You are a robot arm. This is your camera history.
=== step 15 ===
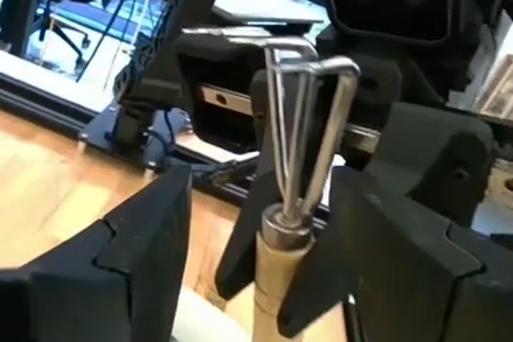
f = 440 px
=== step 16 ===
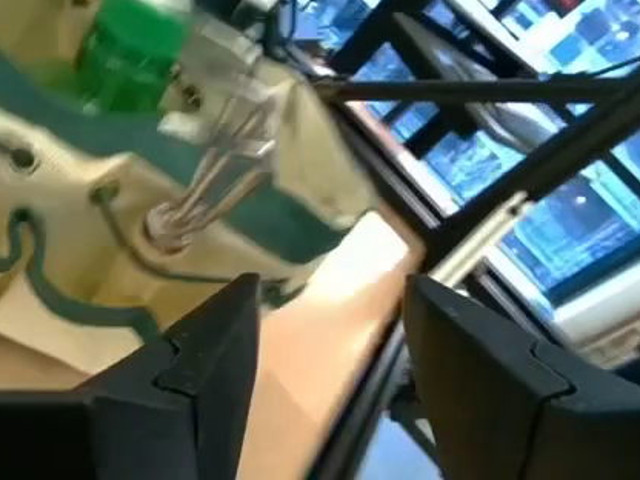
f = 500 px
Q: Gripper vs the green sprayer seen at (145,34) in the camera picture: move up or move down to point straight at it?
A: Up
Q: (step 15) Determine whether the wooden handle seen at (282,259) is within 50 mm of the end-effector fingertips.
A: Yes
